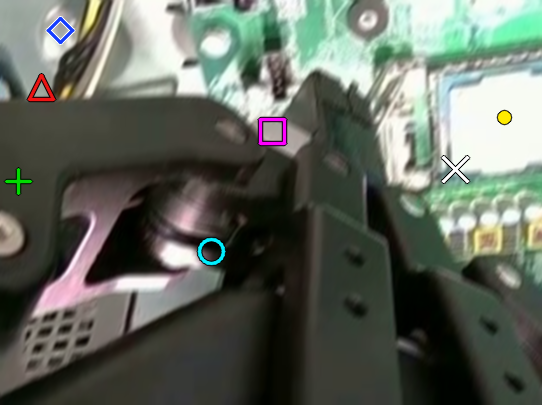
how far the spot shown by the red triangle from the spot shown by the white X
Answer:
The distance is about 13.2 centimeters.
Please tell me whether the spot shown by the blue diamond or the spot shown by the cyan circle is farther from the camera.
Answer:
The more distant is the spot shown by the blue diamond.
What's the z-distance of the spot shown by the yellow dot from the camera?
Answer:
It's roughly 21.0 centimeters from the lens.
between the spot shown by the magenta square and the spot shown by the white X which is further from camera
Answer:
The spot shown by the white X, by depth.
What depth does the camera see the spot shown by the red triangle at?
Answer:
The depth is 21.7 centimeters.
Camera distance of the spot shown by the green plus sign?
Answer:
The depth is 8.2 centimeters.
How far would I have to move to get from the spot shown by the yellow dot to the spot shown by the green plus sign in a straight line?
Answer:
About 16.4 centimeters apart.
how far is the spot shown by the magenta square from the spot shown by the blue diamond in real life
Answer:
Roughly 9.7 centimeters in a straight line.
